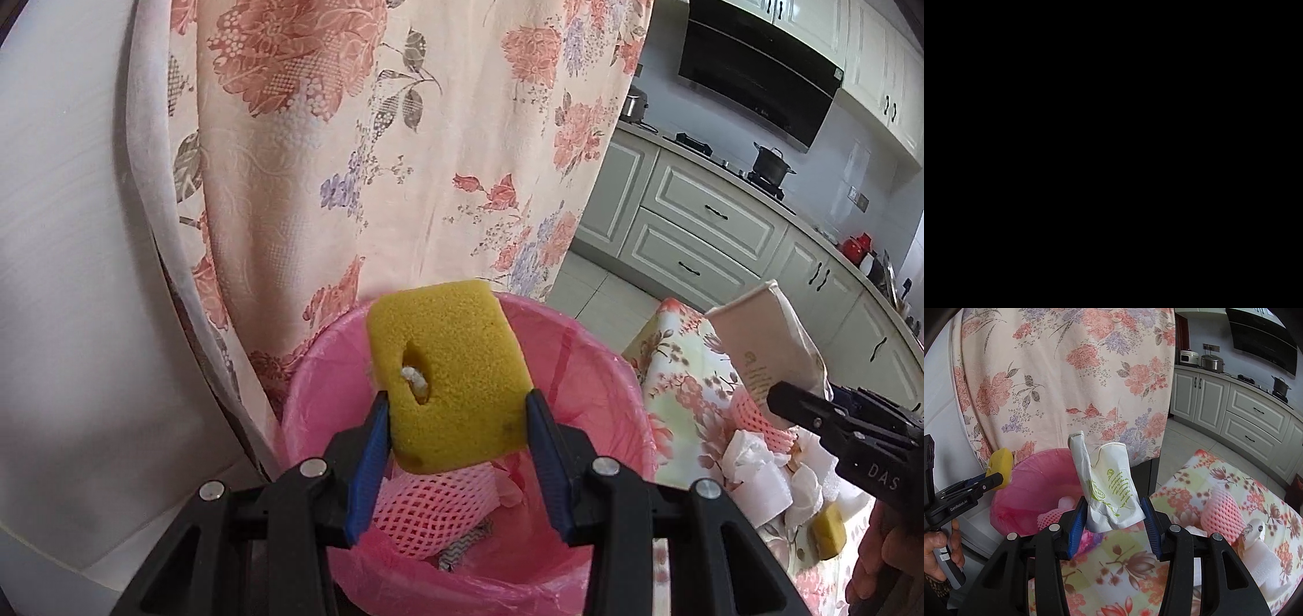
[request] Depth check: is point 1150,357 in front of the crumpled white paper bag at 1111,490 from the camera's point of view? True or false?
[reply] False.
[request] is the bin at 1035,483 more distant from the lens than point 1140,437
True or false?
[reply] False.
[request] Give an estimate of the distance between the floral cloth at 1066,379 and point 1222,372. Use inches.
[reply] 70.9
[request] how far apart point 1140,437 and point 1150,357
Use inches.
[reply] 12.2
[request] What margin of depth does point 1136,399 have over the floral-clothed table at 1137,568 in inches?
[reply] 10.3
